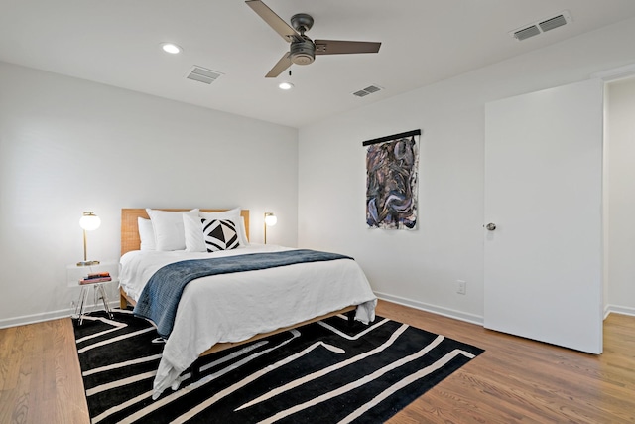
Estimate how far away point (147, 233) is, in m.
3.615
